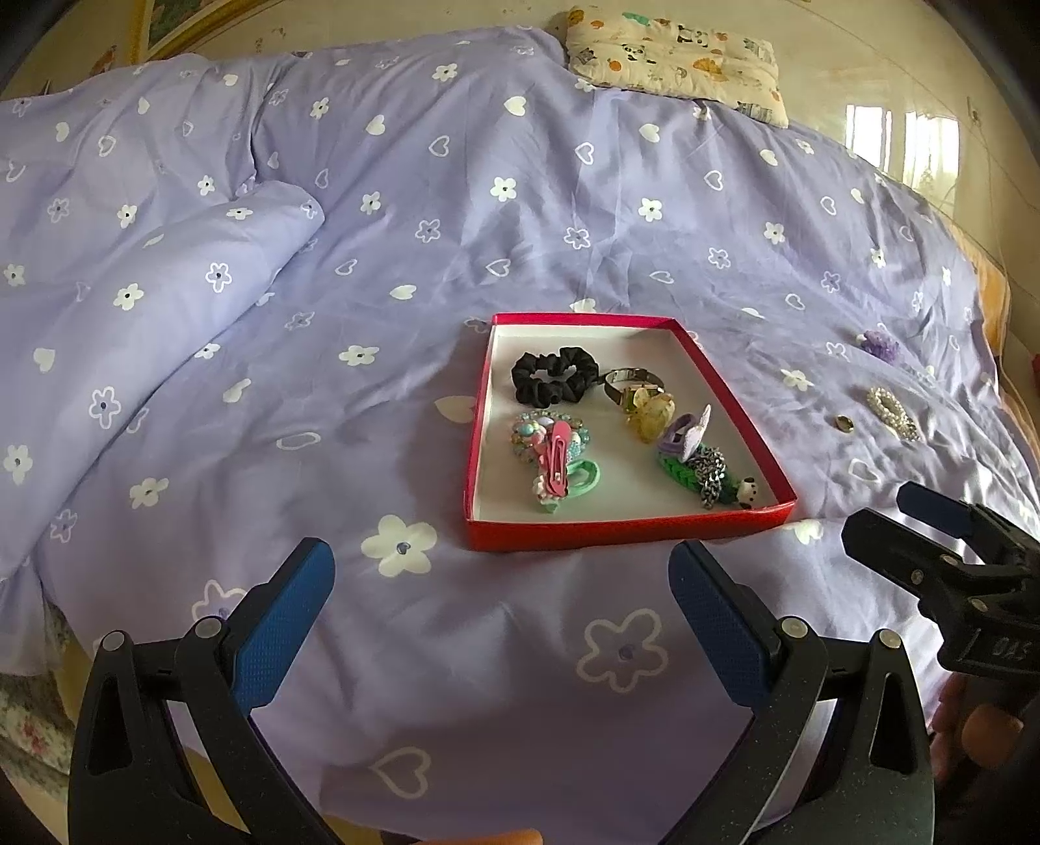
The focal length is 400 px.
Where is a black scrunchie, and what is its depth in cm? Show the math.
Pixel: (532, 391)
Edges: (513, 383), (598, 371)
Span in the image = √((598 − 513)² + (383 − 371)²) = 86 px
Physical span ≈ 7.8 cm
Distance from the camera = focal length × physical span / span in the image = 400 × 7.8 / 86 = 36.3 cm
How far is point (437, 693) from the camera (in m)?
0.151
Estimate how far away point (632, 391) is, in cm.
31.5
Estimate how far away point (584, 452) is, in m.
0.293
